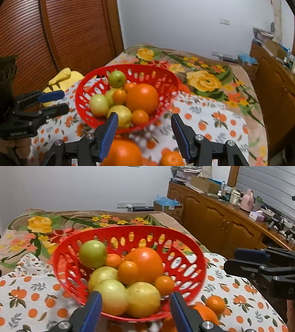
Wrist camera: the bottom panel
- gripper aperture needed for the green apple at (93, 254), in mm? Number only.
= 51
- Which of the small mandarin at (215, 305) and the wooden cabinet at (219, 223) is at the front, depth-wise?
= small mandarin
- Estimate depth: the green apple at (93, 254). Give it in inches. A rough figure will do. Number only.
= 10
